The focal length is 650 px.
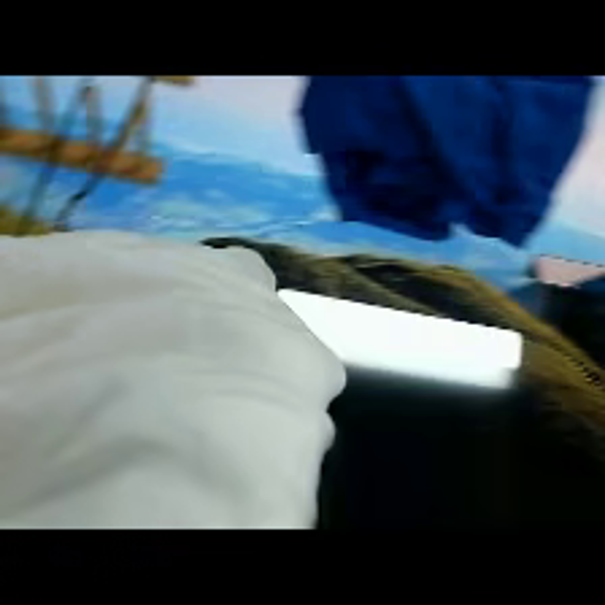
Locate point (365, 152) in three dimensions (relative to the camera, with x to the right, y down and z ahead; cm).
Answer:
(7.5, -14.5, 58.4)

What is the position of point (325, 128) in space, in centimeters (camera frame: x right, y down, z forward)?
(3.9, -16.5, 58.0)

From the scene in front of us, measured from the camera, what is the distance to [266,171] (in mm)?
569

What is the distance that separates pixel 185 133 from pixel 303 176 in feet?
0.361

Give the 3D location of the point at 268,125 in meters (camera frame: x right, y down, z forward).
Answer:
(-0.012, -0.169, 0.583)

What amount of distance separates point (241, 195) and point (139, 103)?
0.402 feet

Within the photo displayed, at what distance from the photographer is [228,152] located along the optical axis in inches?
22.36

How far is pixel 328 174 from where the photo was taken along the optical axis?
575 mm

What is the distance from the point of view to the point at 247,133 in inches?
22.71

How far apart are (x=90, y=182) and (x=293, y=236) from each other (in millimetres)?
174

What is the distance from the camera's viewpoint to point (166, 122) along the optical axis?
56.5 centimetres

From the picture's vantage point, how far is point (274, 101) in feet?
1.938

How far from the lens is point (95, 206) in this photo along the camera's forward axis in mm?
530

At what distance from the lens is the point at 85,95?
56.1 centimetres

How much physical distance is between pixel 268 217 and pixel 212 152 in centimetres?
7.7

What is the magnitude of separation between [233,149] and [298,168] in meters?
0.059

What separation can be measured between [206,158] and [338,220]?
12.7cm

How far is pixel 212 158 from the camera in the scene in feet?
1.849
